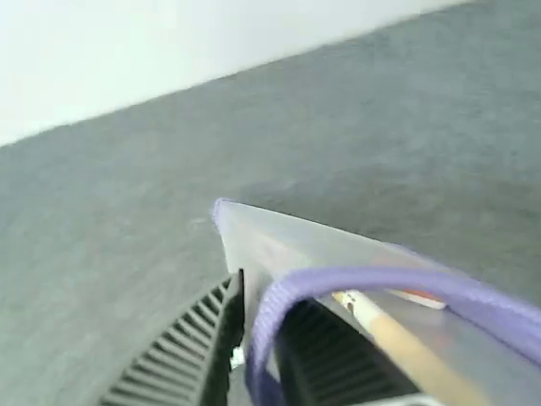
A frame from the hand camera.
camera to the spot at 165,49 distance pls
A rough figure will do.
~437 mm

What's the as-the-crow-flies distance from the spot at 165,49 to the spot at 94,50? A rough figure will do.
~65 mm

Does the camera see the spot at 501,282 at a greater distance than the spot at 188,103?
No

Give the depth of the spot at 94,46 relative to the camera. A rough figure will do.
~409 mm

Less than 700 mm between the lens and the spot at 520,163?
Yes

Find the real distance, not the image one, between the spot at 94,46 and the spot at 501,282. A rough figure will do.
~423 mm

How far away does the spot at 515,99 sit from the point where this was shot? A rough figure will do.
~460 mm

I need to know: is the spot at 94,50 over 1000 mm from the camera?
No

